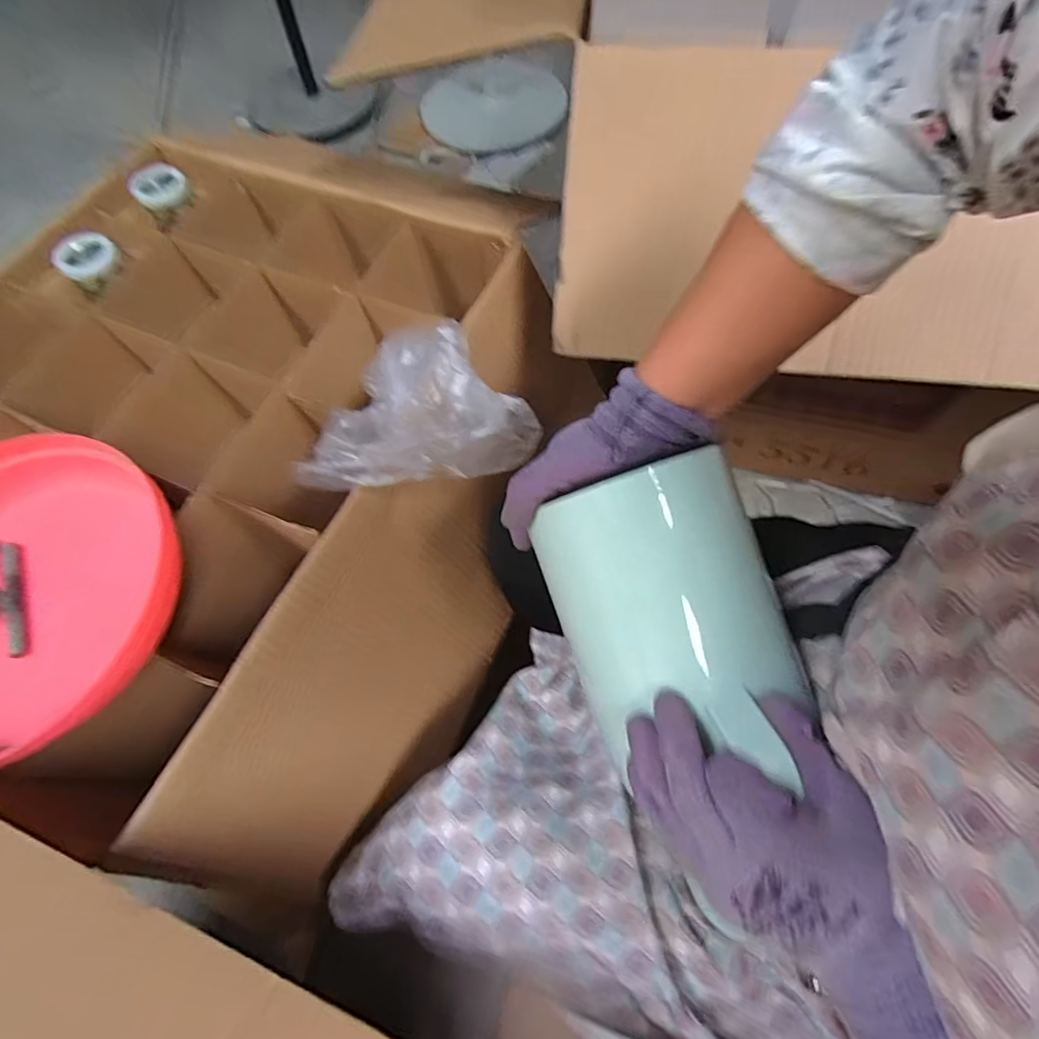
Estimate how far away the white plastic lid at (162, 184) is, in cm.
61.5
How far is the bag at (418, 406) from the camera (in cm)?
45.9
